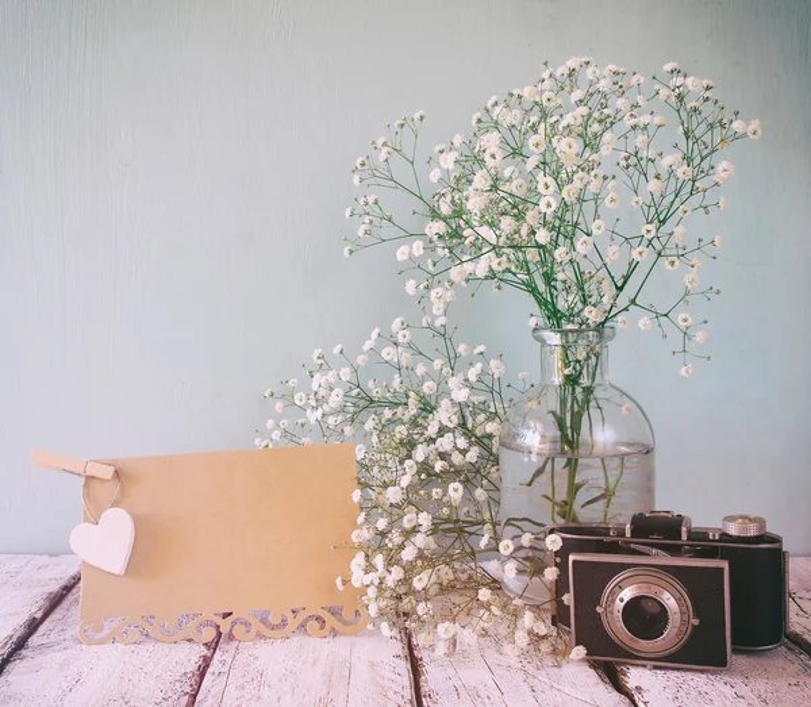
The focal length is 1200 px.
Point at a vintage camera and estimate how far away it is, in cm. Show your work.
Position in the image: (672, 590)
Endpoints: (556, 587), (785, 592)
Apparent span = sqrt((785 - 556)**2 + (592 - 587)**2) = 229 px
True span ~ 12.0 cm
Distance = focal length * true span / apparent span = 1200 * 12.0 / 229 = 62.9 cm
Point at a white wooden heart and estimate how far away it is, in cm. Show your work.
Position in the image: (106, 541)
Endpoints: (79, 556), (134, 523)
Apparent span = sqrt((134 - 79)**2 + (556 - 523)**2) = 64 px
True span ~ 3.6 cm
Distance = focal length * true span / apparent span = 1200 * 3.6 / 64 = 67.5 cm
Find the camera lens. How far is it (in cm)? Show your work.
Position in the image: (646, 611)
Endpoints: (608, 581), (685, 641)
Apparent span = sqrt((685 - 608)**2 + (641 - 581)**2) = 98 px
True span ~ 5.0 cm
Distance = focal length * true span / apparent span = 1200 * 5.0 / 98 = 61.2 cm
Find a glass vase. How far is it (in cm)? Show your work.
Position in the image: (572, 452)
Endpoints: (537, 600), (599, 330)
Apparent span = sqrt((599 - 537)**2 + (600 - 330)**2) = 277 px
True span ~ 16.3 cm
Distance = focal length * true span / apparent span = 1200 * 16.3 / 277 = 70.6 cm
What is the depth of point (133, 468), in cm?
68.0
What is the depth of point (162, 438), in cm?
81.5
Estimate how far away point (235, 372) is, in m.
0.813
